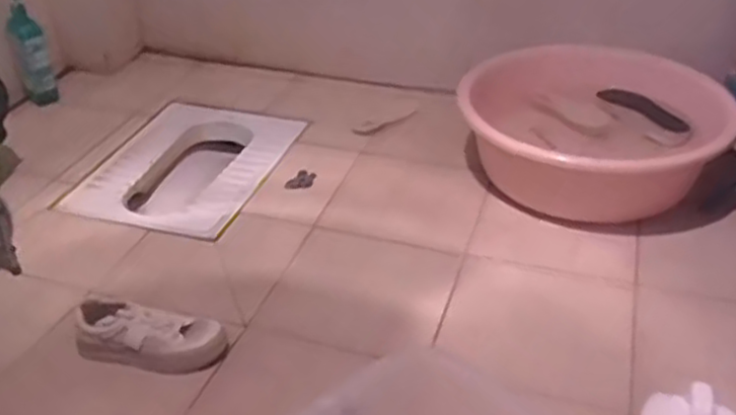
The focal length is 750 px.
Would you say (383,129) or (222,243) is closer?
(222,243)

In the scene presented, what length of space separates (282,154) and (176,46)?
0.695 m

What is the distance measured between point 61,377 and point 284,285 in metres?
0.380

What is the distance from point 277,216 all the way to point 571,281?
57.7 centimetres

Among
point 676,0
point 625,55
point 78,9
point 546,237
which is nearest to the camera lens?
point 546,237

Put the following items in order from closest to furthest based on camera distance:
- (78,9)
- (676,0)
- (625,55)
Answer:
(625,55) → (676,0) → (78,9)

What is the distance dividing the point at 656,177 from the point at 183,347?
2.902 feet

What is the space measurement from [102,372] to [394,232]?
57.4cm

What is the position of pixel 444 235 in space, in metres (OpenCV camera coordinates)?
(0.143, 0.052, 1.396)

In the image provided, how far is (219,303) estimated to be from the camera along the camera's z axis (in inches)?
50.23

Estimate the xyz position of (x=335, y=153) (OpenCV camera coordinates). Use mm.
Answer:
(-73, -122, 1696)

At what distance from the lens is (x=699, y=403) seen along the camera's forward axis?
82.2 cm

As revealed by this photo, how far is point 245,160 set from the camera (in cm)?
167.3

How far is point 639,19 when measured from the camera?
184.9cm

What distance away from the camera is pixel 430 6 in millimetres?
2102

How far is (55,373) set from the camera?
3.643 feet

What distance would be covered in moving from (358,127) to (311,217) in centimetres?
33.9

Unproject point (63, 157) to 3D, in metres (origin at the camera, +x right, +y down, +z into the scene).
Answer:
(-0.686, -0.112, 1.684)

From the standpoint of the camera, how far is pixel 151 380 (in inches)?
42.62

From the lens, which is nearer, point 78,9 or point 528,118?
point 528,118

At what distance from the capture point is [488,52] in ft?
7.158

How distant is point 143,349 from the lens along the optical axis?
1.118 m

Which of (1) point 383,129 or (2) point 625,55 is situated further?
(1) point 383,129
